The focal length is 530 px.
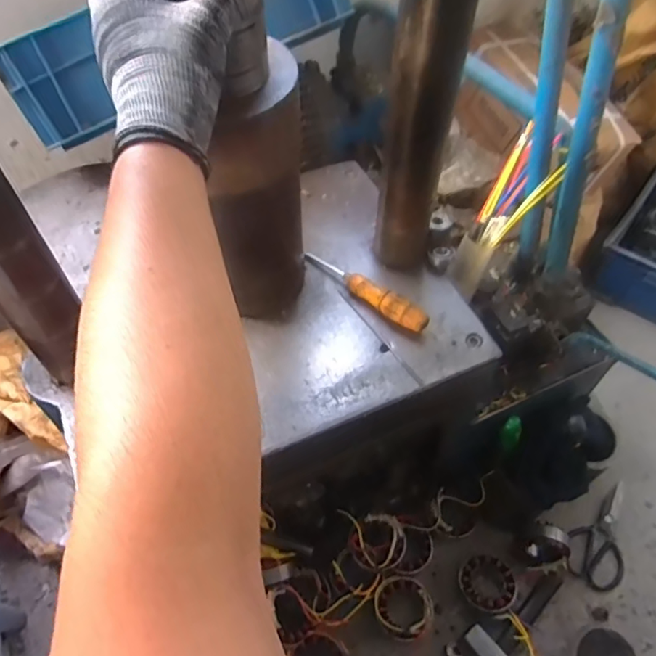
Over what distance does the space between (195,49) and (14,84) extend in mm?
421

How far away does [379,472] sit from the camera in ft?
2.885

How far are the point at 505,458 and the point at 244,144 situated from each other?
600 millimetres

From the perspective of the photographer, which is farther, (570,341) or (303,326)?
(570,341)

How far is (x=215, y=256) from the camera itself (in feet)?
1.063

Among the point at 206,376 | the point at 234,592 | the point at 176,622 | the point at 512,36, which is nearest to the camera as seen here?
the point at 176,622

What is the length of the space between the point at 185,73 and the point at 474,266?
0.468 metres

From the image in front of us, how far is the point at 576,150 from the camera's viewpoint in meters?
0.573

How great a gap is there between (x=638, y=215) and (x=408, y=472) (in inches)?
32.79

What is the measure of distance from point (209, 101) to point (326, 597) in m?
0.722

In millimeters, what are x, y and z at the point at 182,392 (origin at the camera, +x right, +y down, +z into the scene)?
(-60, 27, 220)

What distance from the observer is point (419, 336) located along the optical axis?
1.984 ft

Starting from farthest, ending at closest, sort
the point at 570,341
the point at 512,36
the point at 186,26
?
the point at 512,36 > the point at 570,341 > the point at 186,26

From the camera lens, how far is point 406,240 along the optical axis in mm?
637

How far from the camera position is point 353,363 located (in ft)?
1.905

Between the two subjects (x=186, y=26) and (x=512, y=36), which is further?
(x=512, y=36)

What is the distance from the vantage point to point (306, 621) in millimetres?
747

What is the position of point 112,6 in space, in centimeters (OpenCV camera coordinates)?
(-13.6, -20.2, 34.7)

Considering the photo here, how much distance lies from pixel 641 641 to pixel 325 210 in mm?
815

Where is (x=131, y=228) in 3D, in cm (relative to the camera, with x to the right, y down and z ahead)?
(-10.4, -5.3, 28.6)

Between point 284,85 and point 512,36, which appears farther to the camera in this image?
point 512,36

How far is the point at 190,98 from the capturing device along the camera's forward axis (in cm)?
34.6

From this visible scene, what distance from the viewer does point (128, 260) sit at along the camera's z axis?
27.1 cm
